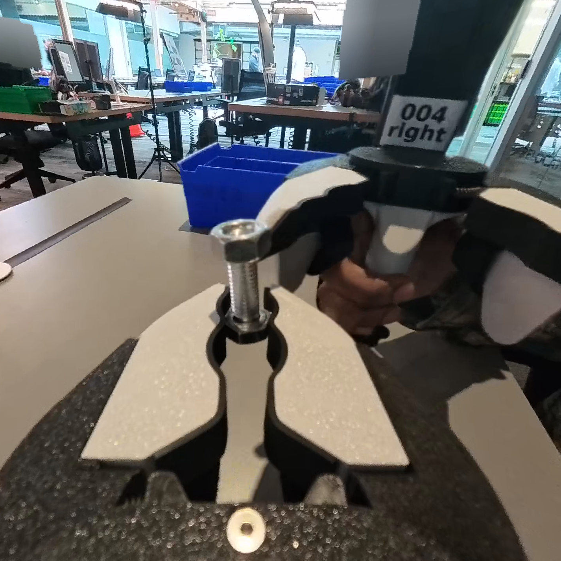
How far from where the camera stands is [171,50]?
4.17 metres

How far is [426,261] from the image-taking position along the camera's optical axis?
0.686 feet

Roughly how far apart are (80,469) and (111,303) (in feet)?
1.07

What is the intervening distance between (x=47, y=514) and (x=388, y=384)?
0.253ft

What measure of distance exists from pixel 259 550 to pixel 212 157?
687 millimetres

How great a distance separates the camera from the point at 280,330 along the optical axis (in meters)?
0.10

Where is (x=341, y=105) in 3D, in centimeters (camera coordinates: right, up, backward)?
(33.7, 101.2, -204.6)

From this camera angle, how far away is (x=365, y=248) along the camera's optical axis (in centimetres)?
20.3

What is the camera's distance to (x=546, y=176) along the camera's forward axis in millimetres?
3439

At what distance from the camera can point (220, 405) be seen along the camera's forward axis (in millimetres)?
70

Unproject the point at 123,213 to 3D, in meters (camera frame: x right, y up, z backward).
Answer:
(-0.296, 0.121, -0.577)

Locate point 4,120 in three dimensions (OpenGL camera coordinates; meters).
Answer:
(-1.781, 1.014, -1.979)

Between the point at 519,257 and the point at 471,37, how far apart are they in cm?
10.7

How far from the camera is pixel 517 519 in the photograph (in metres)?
0.20

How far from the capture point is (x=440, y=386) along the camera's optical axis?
28.9 centimetres

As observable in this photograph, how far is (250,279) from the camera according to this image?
3.96 inches
